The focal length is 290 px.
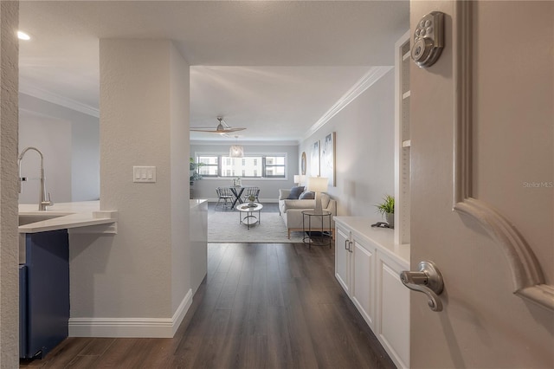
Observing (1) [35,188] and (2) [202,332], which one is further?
(1) [35,188]

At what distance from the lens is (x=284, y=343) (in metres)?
2.07

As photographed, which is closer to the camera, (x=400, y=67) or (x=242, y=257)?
(x=400, y=67)

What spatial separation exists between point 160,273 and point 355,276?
1.62m

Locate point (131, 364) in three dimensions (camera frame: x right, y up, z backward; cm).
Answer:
(-95, -117, -186)

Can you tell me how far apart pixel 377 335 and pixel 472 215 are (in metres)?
1.86

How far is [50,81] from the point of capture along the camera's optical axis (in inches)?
145

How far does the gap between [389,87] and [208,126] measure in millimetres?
5159

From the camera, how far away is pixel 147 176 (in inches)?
85.5

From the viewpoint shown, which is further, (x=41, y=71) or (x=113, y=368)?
(x=41, y=71)

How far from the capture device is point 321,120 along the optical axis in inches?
255

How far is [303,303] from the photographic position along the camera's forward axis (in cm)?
268

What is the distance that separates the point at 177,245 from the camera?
235cm

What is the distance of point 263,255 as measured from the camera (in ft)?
13.8

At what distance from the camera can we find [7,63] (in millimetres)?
613

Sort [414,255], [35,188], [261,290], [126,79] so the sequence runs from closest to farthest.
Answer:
[414,255]
[126,79]
[261,290]
[35,188]

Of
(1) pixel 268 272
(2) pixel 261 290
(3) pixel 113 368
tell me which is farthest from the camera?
(1) pixel 268 272

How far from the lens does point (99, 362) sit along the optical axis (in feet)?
6.17

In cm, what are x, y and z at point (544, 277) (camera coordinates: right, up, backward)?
(37, -13, -40)

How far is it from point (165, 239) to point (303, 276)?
1.77 m

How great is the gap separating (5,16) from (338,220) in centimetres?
283

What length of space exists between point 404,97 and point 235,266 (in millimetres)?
2806

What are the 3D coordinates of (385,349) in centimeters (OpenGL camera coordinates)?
(73, -111, -192)
